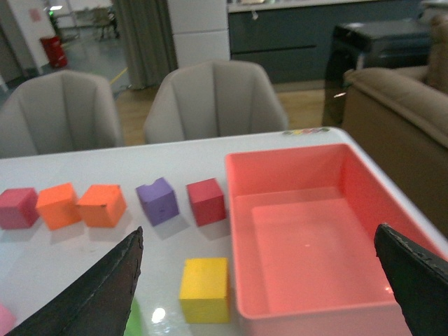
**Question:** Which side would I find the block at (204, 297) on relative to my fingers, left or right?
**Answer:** Left, that's it.

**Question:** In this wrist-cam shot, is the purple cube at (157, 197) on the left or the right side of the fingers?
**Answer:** Left for the purple cube at (157, 197).

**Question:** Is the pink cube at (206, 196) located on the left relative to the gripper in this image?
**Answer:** Yes

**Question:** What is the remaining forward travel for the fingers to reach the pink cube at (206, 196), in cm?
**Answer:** 33.6cm along the approach axis.

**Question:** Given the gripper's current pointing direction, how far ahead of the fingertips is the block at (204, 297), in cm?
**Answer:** Around 14.4cm forward.

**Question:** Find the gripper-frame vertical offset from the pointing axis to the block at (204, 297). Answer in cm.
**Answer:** Shift 23.8cm down.

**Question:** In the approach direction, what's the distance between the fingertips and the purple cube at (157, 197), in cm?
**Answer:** Roughly 34.6cm.

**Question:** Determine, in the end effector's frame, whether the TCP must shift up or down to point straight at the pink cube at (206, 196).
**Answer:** Shift down.

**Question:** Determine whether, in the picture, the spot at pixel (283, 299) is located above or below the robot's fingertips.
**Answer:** In the picture, the spot at pixel (283, 299) is below the robot's fingertips.

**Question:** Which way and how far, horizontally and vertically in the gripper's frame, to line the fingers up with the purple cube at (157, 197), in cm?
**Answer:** Move 13.2cm left and 23.1cm down.

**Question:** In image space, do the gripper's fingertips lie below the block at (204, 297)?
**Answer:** No.

